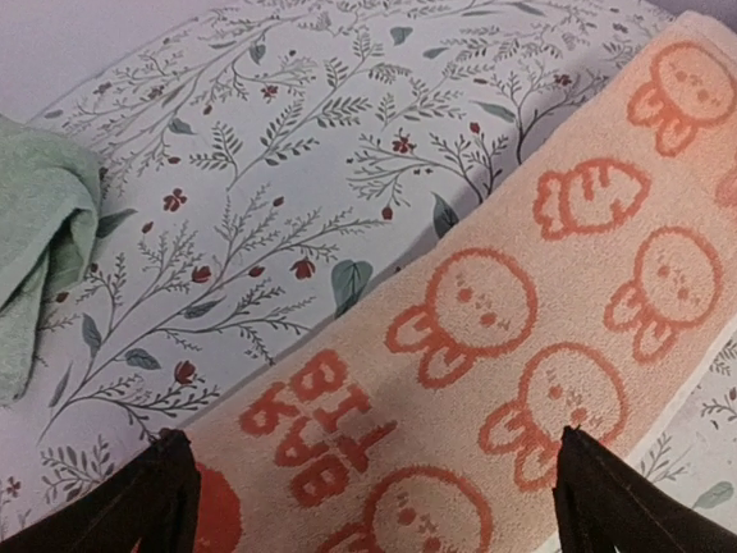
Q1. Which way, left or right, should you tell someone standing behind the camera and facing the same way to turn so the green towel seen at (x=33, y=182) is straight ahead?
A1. left

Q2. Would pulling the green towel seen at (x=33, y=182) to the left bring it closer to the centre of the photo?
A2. no

